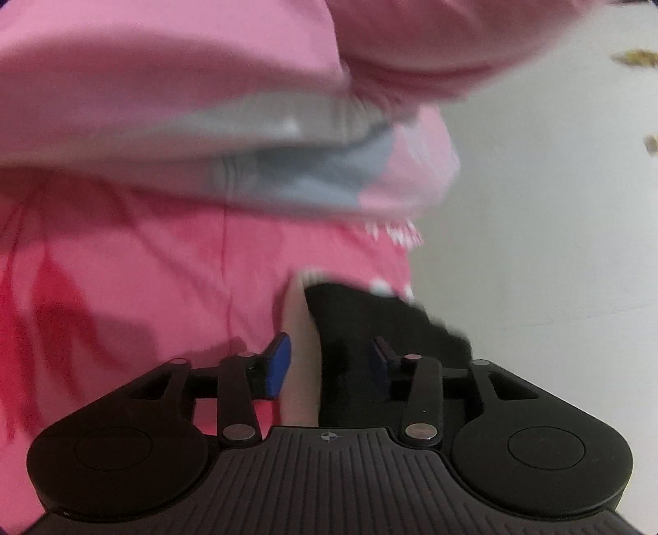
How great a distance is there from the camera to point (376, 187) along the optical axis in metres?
0.26

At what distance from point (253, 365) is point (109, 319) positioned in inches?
3.73

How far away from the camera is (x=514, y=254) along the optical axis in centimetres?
91.6

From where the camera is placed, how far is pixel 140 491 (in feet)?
0.12

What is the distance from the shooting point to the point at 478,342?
0.96 meters

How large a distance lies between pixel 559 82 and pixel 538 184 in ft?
1.62

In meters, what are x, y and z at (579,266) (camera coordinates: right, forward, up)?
(0.798, 0.755, 0.021)

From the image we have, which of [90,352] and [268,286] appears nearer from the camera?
[90,352]

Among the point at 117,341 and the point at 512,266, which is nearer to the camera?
the point at 117,341

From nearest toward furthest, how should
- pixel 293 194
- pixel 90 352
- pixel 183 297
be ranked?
pixel 90 352 → pixel 183 297 → pixel 293 194

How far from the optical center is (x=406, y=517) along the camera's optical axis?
3.8cm

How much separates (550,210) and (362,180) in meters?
0.94

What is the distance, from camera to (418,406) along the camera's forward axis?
0.07 meters

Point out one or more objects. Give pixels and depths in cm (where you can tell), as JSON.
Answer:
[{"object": "white wall", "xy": [535, 247], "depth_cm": 86.8}, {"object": "pink bedsheet", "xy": [144, 288], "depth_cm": 14.9}, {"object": "black garment", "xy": [362, 317]}]

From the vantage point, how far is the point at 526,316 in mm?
861

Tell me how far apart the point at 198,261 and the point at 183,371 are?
0.347ft

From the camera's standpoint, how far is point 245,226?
20.8 centimetres

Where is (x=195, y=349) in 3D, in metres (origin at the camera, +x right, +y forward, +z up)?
(-0.081, 0.169, -0.046)
